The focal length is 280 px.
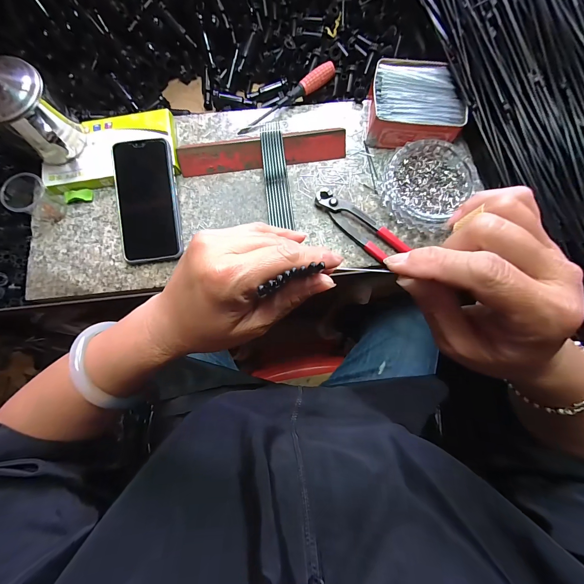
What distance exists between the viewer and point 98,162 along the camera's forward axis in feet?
1.245

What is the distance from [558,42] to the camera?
0.327 meters

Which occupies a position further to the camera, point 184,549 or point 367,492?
point 367,492

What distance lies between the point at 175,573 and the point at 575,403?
0.926 feet

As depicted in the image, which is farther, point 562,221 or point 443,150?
point 443,150

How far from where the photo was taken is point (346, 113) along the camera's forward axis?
16.58 inches

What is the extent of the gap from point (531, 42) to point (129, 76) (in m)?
0.534

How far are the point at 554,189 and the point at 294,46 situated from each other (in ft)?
1.295

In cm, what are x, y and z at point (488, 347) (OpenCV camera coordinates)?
(10.3, 2.9, 14.5)

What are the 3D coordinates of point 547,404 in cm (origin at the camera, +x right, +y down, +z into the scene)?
(18.5, 8.1, 19.9)

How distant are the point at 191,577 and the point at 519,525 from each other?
22.4cm

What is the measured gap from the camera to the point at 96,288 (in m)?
0.360

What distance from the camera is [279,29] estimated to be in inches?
16.42

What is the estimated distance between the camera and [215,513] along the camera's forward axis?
0.203 m

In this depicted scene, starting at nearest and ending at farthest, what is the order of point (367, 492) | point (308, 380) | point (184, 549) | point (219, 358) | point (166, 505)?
point (184, 549) < point (166, 505) < point (367, 492) < point (219, 358) < point (308, 380)

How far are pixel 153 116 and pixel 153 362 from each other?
376 mm

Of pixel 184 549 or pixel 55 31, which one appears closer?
pixel 184 549

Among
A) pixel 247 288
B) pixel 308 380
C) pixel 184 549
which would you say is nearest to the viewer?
pixel 247 288

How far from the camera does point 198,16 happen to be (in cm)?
39.8

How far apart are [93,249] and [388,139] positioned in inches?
16.86

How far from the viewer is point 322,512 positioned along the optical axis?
0.697 ft

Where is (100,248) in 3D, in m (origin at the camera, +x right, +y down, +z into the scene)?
(-0.257, -0.059, 0.371)

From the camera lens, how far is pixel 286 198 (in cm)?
37.4
